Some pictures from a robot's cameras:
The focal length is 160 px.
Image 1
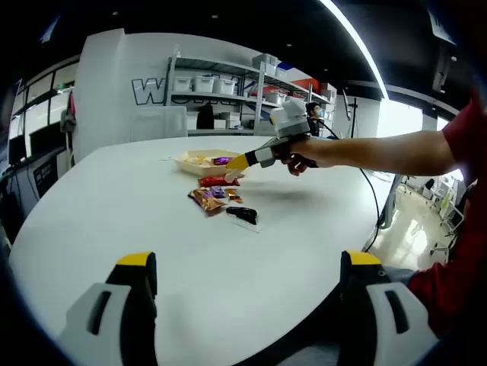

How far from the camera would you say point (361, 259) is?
The depth is 7.8 centimetres.
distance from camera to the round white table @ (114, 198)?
Its depth is about 24.7 centimetres.
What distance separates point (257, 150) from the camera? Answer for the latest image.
Around 30.3 centimetres.
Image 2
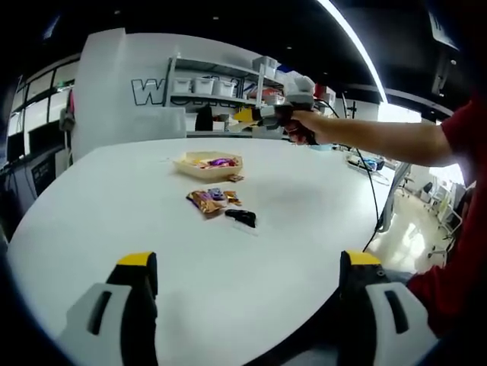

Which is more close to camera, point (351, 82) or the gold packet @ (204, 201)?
The gold packet @ (204, 201) is in front.
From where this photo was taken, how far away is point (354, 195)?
Somewhere near 39.3 centimetres.
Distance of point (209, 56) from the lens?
213.5 centimetres or so.
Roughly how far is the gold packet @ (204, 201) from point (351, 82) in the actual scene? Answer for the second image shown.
Straight line: 540.4 centimetres.
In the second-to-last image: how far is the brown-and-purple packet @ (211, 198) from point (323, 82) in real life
It comes to 546.6 centimetres.
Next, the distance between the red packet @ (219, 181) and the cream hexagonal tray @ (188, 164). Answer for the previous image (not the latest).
approx 10.0 centimetres
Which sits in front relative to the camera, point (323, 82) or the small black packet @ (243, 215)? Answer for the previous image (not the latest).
That would be the small black packet @ (243, 215).
